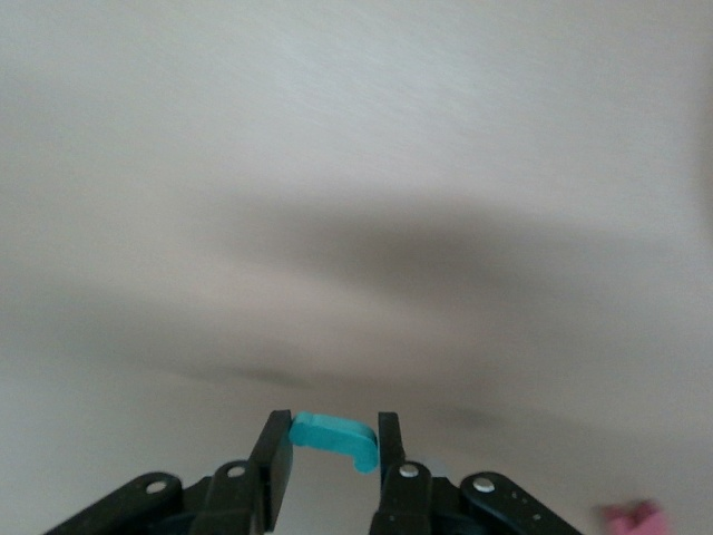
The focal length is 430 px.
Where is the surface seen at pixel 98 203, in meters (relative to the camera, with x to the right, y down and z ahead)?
(-0.119, -0.031, 0.194)

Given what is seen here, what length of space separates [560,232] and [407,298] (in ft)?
0.23

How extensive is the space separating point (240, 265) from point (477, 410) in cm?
13.0

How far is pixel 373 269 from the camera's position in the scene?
0.628 feet

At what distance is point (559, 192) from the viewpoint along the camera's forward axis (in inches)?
6.97

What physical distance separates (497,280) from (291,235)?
0.09 meters

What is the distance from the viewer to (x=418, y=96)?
172 mm

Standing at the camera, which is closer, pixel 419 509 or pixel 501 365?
pixel 419 509

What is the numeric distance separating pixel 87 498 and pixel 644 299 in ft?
0.98

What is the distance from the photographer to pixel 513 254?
0.18 m

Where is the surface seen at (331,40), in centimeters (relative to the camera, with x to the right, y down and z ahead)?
(-1.1, -9.2, 17.0)

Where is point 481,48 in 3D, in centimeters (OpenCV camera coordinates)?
(4.7, -8.7, 16.6)

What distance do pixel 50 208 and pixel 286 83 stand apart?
0.12 m

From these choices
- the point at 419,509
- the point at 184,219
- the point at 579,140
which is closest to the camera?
the point at 419,509

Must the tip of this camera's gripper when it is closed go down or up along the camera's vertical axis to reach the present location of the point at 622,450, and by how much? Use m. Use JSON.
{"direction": "down", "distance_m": 0.023}

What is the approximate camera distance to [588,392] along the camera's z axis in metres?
0.20

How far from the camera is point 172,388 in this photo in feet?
0.70

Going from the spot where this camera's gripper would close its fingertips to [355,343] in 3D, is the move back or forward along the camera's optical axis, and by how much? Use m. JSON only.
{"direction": "forward", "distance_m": 0.037}

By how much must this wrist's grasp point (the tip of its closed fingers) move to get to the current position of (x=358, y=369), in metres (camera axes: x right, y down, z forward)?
(0.009, -0.016, 0.039)

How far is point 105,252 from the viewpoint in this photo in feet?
0.66

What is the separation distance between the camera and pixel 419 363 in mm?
201

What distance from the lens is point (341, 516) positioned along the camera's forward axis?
0.738 feet

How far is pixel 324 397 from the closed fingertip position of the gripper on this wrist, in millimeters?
45

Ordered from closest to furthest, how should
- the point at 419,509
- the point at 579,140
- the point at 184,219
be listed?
the point at 419,509
the point at 579,140
the point at 184,219

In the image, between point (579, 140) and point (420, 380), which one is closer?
point (579, 140)

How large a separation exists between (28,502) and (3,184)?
0.17 meters
